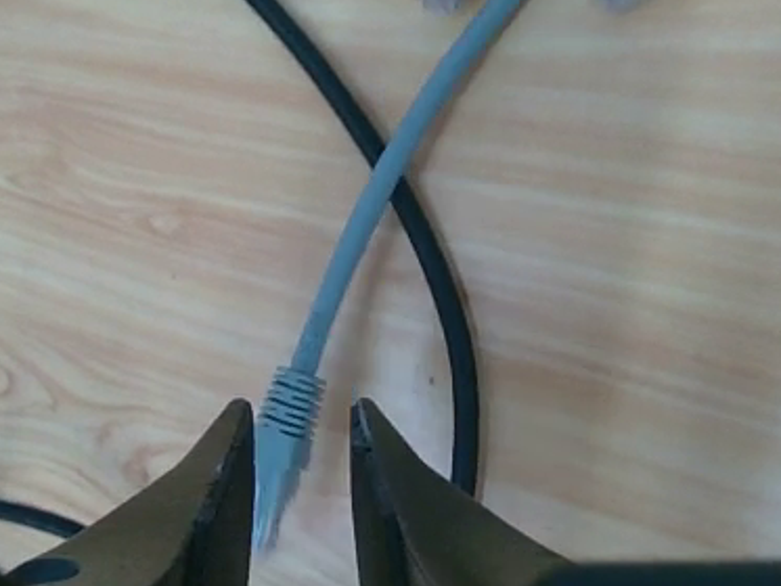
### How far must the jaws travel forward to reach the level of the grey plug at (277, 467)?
0.8 inches

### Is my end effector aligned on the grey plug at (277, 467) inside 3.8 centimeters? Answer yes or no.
no

